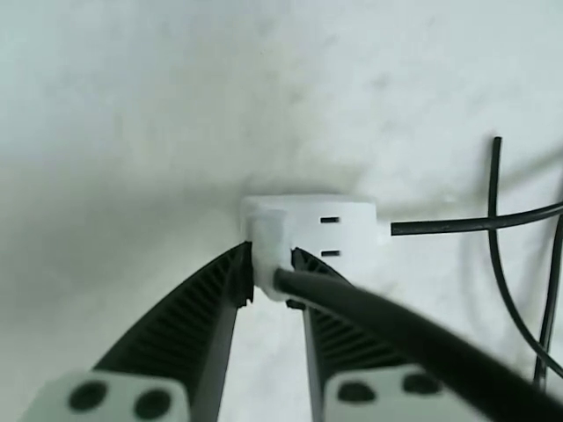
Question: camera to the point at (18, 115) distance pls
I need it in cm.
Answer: Close to 13.8 cm.

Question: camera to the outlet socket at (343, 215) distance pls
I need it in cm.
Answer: Close to 14.3 cm.

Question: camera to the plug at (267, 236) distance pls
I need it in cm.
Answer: Close to 12.0 cm.

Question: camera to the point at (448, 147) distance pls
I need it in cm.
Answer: Close to 16.0 cm.

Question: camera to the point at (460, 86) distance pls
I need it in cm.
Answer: Close to 16.1 cm.

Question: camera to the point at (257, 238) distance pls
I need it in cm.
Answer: Close to 12.2 cm.

